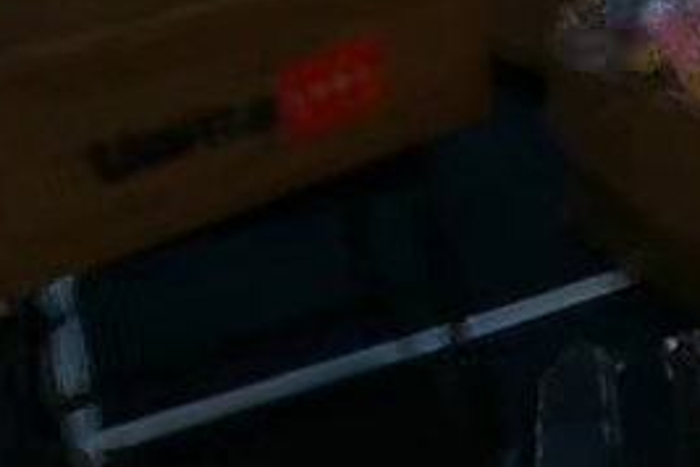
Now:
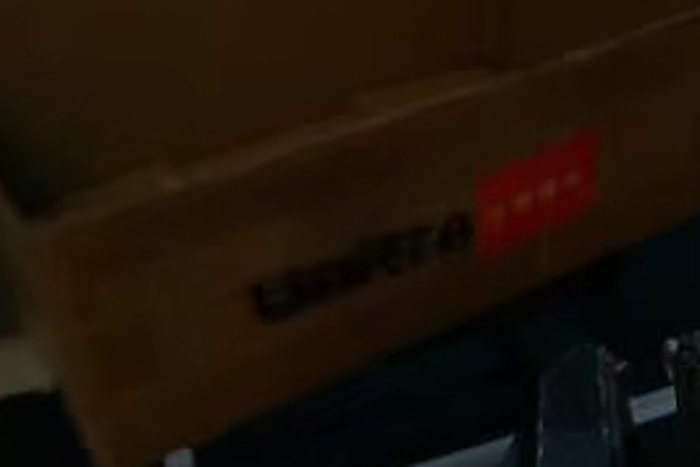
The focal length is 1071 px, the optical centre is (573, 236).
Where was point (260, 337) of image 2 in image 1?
[100, 194]
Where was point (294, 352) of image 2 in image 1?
[131, 211]
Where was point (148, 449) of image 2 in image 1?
[10, 287]
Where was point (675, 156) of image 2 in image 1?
[457, 62]
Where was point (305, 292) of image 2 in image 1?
[135, 157]
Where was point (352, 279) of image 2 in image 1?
[175, 149]
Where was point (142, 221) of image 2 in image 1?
out of view
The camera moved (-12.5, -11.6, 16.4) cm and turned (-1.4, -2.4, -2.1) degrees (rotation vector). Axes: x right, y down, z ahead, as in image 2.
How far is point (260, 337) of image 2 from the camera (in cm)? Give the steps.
In image 1: (100, 194)
Lens distortion: small
With the camera's turn undone = (100, 194) rotated by (1.4, 2.4, 2.1) degrees = (154, 152)
Parallax in y = 152 - 337 = -185 px
Pixels from centre = 152 - 236 = -84 px
Depth = (focal length × move down - pixels from centre × move ahead) / parallax = (1071 × (-11.6) - (-84) × 16.4) / (-185) = (-12423.6 - (-1377.6)) / (-185) = -11046 / (-185) = 59.7 cm
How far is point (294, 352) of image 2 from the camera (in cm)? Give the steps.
In image 1: (131, 211)
Lens distortion: small
With the camera's turn undone = (131, 211) rotated by (1.4, 2.4, 2.1) degrees = (184, 170)
Parallax in y = 170 - 352 = -182 px
Pixels from centre = 170 - 236 = -66 px
Depth = (focal length × move down - pixels from centre × move ahead) / parallax = (1071 × (-11.6) - (-66) × 16.4) / (-182) = (-12423.6 - (-1082.4)) / (-182) = -11341.2 / (-182) = 62.3 cm
